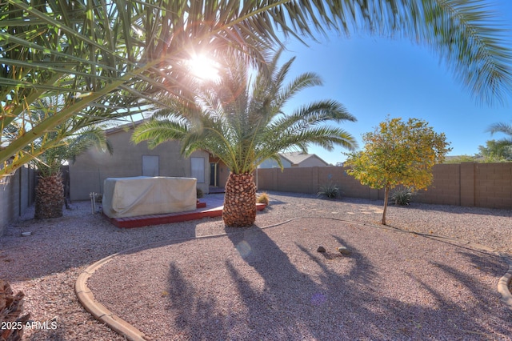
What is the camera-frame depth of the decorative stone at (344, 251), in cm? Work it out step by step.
Opposite edges: (336, 250), (350, 250)
Real span across the view: about 26.4 cm
Apparent span = 350 - 336 = 14 px
Focal length: about 260 px
Distance from the camera = focal length * real span / apparent span = 260 * 26.4 / 14 = 490.3 cm
